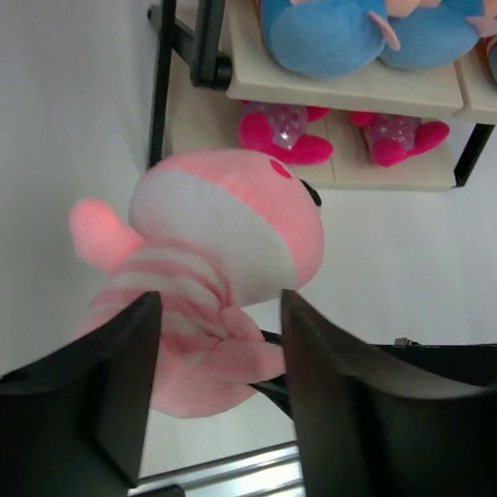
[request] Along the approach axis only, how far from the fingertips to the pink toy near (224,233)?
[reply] 0.058 meters
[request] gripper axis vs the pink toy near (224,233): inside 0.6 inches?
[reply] no
